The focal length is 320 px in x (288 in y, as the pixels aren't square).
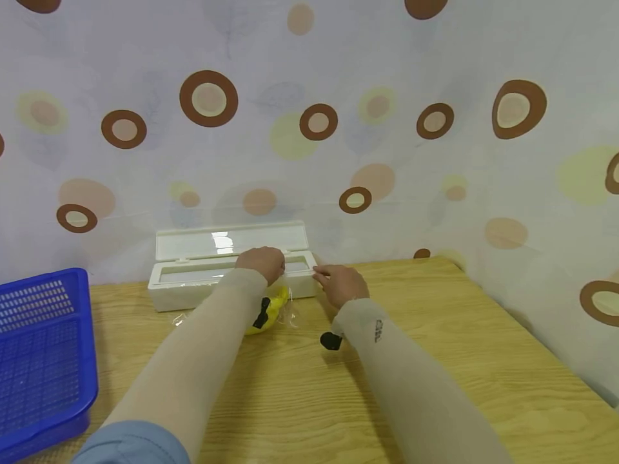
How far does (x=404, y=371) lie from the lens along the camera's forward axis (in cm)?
39.0

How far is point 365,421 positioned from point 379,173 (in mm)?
506

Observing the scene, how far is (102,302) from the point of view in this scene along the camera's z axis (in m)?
0.628

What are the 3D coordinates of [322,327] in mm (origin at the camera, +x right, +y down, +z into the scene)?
(24, 203, 617)

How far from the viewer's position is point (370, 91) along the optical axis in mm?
611

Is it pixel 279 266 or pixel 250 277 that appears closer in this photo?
pixel 250 277

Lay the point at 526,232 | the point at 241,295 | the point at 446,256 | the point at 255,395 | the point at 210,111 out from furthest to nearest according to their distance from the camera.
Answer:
the point at 446,256
the point at 526,232
the point at 210,111
the point at 255,395
the point at 241,295

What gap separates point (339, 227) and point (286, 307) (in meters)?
0.257

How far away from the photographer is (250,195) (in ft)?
2.224

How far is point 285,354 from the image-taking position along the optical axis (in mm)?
559

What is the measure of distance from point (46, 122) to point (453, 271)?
2.899ft

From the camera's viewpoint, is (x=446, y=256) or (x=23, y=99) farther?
(x=446, y=256)

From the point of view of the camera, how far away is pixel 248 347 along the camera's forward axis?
22.28 inches

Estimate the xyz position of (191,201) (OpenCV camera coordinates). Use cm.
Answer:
(-24.9, -7.1, 64.8)

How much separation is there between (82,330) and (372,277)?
580 millimetres

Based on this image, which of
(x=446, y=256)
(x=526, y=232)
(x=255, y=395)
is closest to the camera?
(x=255, y=395)

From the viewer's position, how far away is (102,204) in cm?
59.0

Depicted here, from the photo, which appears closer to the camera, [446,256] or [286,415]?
[286,415]

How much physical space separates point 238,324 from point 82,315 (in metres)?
0.283

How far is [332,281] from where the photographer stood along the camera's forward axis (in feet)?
1.916

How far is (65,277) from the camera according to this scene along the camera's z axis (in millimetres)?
571

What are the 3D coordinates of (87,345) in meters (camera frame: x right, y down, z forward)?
(-0.317, 0.182, 0.422)

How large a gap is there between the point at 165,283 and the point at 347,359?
36.8cm
